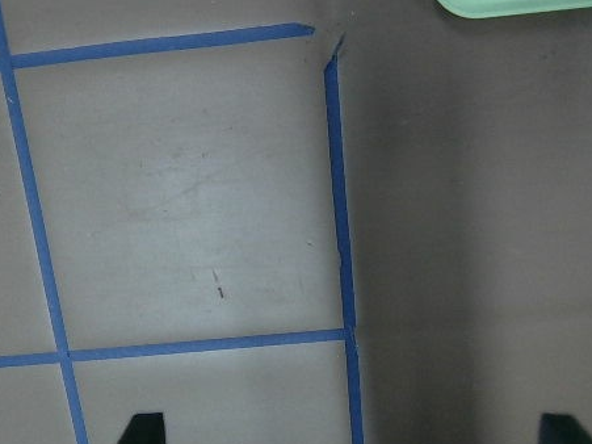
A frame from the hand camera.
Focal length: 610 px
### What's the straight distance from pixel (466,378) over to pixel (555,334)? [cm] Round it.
About 8 centimetres, straight-line.

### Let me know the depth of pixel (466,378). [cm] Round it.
Pixel (466,378) sits about 51 centimetres away.

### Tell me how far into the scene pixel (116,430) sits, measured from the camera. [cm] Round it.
53 centimetres from the camera.

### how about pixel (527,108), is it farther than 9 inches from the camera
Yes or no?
Yes.

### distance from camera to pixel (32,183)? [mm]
About 474 millimetres.

